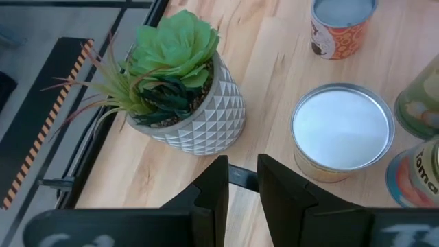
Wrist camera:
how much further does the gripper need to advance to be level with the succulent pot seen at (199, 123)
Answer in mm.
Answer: 128 millimeters ahead.
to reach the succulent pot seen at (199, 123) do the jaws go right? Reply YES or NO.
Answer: NO
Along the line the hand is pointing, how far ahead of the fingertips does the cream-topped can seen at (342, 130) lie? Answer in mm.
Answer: The cream-topped can seen at (342, 130): 55 millimeters.
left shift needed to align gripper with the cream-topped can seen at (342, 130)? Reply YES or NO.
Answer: NO
